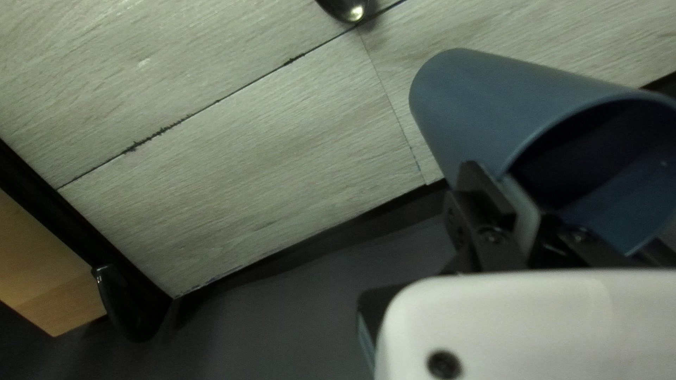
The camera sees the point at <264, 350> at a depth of 38.1 cm.
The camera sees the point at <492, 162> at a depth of 14.5 cm.
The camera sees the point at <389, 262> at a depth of 39.8 cm.
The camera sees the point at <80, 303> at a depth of 42.2 cm.
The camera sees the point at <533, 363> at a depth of 6.7 cm.
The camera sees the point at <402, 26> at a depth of 29.2 cm.
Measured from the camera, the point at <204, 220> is 37.4 cm away.
